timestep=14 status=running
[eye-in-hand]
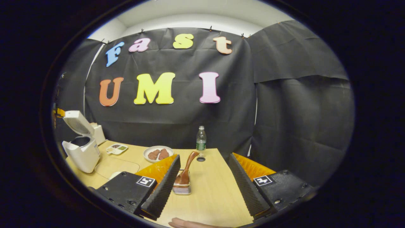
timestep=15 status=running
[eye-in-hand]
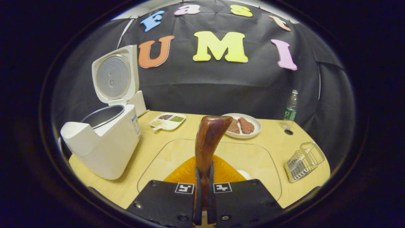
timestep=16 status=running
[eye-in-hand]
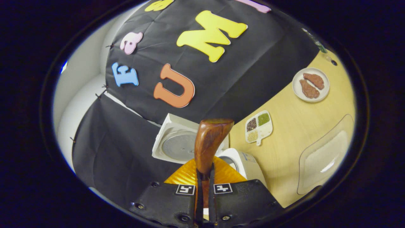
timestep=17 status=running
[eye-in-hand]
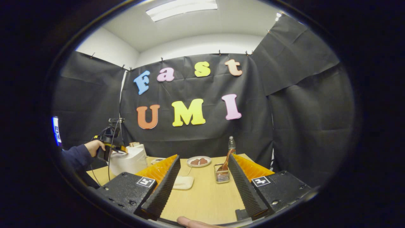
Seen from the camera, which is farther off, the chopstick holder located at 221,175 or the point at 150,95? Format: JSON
{"estimate": "point at 150,95"}
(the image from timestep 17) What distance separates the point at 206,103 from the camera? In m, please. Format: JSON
{"estimate_m": 1.102}
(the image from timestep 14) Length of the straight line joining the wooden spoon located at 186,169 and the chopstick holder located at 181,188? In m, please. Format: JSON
{"estimate_m": 0.092}
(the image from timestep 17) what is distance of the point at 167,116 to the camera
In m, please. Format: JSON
{"estimate_m": 1.080}
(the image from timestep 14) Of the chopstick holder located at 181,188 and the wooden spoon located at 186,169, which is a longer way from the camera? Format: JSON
{"estimate": "wooden spoon"}
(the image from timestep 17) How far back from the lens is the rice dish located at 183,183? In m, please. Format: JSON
{"estimate_m": 0.438}
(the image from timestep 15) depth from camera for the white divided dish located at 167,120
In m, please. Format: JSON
{"estimate_m": 0.490}
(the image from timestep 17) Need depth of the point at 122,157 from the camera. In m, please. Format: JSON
{"estimate_m": 0.372}
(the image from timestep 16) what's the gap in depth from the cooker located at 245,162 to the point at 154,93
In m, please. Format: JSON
{"estimate_m": 0.385}
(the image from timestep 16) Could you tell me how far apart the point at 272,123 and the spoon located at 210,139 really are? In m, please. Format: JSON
{"estimate_m": 0.449}
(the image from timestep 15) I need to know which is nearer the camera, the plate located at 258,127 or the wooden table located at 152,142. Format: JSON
{"estimate": "wooden table"}
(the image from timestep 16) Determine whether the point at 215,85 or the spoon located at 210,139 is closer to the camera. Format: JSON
{"estimate": "spoon located at 210,139"}
